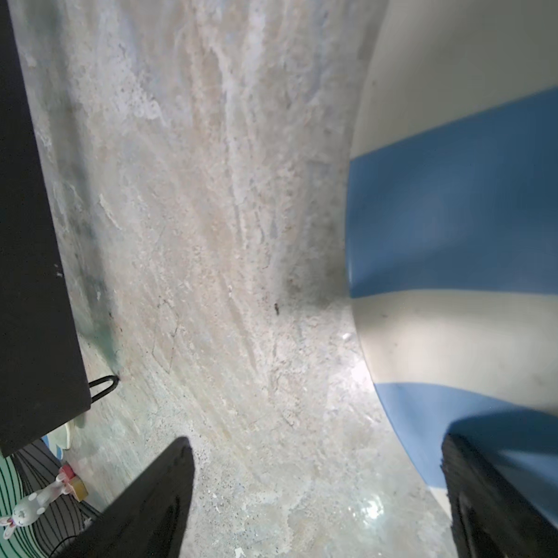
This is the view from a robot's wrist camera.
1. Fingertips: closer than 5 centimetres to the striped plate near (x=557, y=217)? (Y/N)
N.
